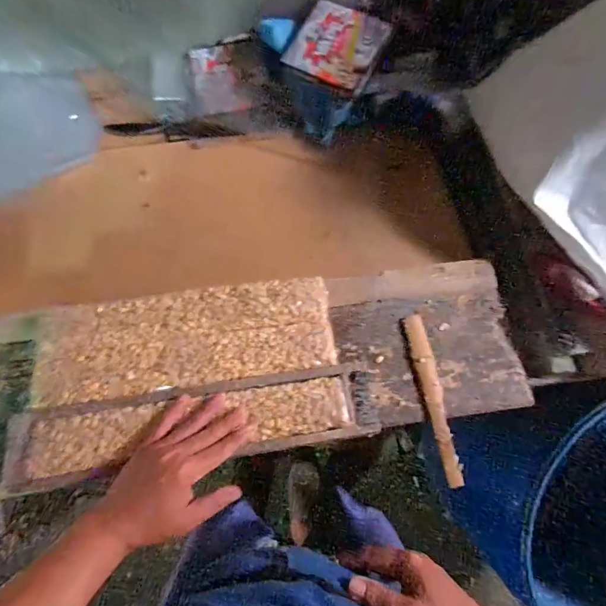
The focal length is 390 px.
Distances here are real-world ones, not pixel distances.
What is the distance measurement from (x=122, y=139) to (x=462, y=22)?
0.582m

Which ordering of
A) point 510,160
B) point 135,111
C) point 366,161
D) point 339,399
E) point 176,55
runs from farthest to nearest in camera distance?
point 135,111 → point 176,55 → point 366,161 → point 510,160 → point 339,399

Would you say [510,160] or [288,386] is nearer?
[288,386]

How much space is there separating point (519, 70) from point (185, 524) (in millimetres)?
728

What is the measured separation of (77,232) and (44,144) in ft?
1.195

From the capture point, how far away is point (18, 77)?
2.404 ft

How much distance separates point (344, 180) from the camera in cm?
65.5

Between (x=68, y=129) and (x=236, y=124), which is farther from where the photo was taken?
(x=68, y=129)

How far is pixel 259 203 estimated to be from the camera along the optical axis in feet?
2.205

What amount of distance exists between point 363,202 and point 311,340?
27.7cm

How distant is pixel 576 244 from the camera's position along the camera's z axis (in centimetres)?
53.8

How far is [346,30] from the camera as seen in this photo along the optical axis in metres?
0.640

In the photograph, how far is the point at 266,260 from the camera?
0.667 m

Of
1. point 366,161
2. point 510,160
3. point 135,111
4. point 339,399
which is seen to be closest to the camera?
point 339,399

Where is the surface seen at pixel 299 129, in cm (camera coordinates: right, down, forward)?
(-0.5, -30.9, 68.6)

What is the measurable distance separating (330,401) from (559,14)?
1.945 ft

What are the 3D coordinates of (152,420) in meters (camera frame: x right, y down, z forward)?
(-0.176, 0.138, 0.459)

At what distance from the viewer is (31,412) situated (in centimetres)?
45.6

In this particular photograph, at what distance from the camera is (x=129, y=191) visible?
0.652m

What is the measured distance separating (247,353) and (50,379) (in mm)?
235

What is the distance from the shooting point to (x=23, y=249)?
595mm

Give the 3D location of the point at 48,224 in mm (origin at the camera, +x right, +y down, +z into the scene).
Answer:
(-394, -122, 608)

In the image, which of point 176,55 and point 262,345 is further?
point 176,55
